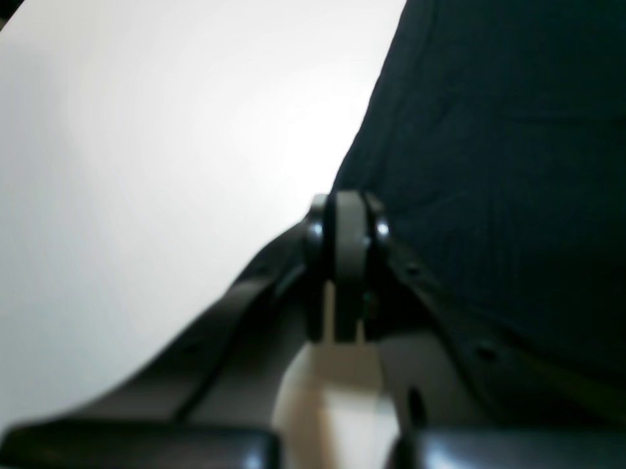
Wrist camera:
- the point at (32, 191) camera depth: 8.4 in
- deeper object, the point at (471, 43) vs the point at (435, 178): the point at (471, 43)
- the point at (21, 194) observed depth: 8.4 in
